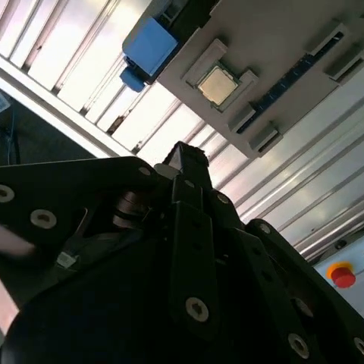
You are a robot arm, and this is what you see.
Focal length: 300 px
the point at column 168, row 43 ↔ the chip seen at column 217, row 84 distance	158 millimeters
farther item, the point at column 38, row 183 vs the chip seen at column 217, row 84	the chip seen at column 217, row 84
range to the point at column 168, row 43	176 millimeters
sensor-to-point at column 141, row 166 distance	119 millimeters
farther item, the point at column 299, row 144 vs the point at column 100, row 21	the point at column 299, row 144
